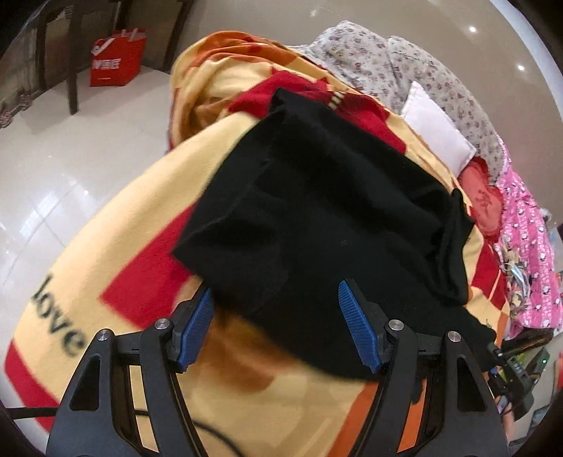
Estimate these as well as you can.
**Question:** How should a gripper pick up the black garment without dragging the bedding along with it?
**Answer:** Pinch a raised fold of the black fabric and lift slowly, keeping clear of the cloth beneath.

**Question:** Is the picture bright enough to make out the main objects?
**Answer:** Yes, the scene is lit well enough to make out the main objects clearly.

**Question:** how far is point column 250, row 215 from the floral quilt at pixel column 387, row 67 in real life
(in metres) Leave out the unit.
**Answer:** 0.924

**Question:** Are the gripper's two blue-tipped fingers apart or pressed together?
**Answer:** The two blue-tipped fingers are apart.

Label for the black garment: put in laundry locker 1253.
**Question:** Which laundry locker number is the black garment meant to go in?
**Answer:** It is meant to go in laundry locker 1253.

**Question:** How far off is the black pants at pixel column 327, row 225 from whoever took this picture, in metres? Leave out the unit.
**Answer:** 0.160

